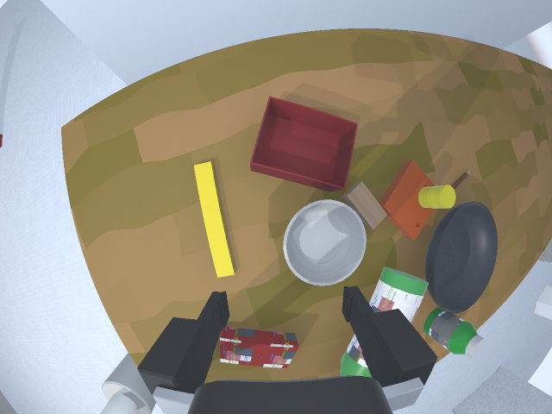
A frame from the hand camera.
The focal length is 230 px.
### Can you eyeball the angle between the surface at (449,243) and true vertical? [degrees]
90

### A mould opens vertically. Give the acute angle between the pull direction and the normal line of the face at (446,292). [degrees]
37

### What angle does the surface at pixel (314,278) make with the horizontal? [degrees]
69

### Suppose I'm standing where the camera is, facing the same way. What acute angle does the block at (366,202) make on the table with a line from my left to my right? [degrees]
48

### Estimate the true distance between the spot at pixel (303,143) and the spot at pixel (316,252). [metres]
0.12

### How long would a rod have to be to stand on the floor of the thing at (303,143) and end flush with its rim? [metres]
0.04

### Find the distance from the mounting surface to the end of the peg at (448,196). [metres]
0.04

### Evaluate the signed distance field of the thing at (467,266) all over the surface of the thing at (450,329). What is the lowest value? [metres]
0.01

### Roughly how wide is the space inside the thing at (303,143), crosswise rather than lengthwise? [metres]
0.06

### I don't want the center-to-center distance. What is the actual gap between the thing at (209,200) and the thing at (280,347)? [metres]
0.06

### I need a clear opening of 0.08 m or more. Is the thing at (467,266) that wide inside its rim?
yes

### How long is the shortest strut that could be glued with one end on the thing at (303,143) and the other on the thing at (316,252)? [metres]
0.01

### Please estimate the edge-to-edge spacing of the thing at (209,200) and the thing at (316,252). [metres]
0.06

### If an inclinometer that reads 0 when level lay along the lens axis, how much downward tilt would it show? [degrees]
85

